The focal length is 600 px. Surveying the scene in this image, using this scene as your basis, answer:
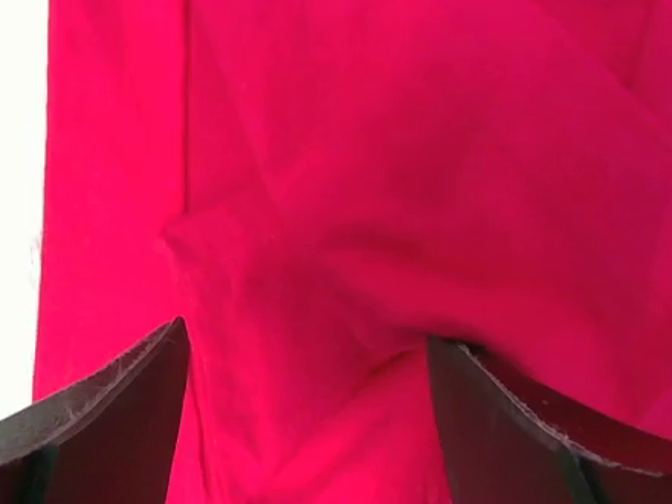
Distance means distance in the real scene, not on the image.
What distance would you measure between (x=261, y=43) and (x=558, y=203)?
0.081 m

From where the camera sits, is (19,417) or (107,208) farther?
(107,208)

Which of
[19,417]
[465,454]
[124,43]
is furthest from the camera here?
[124,43]

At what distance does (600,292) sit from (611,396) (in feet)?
0.079

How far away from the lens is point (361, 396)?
0.161 m

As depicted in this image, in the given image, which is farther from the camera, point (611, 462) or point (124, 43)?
point (124, 43)

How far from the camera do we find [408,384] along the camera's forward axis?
0.155 m

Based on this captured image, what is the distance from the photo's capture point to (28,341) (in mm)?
209

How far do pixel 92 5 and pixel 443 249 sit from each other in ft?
0.395

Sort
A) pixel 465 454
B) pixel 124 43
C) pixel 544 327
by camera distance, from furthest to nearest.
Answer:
pixel 124 43 > pixel 544 327 > pixel 465 454

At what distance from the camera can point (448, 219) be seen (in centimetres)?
14.3

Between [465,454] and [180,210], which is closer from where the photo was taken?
[465,454]

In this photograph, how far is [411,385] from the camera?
15.5 centimetres

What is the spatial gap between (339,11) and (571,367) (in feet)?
0.327

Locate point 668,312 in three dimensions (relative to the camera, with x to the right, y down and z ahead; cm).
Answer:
(7.3, 1.3, 13.3)

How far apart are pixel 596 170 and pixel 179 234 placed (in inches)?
4.24

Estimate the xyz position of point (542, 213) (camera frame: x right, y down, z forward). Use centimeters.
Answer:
(4.7, -0.9, 13.7)

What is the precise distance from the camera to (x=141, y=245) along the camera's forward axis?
0.175 metres

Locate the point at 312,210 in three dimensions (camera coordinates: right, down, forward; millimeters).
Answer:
(-6, -10, 150)

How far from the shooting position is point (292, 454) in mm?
169

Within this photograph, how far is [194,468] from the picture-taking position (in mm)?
180

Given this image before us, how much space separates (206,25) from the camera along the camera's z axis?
0.511 ft

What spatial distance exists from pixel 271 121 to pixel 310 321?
5.3cm
